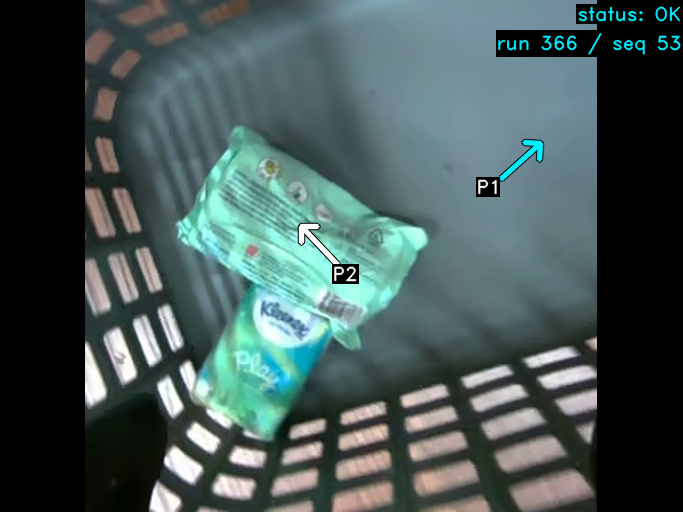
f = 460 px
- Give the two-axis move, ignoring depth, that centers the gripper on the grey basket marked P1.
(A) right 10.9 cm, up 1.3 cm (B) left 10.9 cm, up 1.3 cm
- A
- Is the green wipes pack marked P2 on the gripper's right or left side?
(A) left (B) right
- A
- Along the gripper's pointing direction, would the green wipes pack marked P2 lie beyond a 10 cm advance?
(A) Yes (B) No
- A
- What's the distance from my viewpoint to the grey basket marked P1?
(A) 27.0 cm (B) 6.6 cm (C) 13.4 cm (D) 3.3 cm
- A
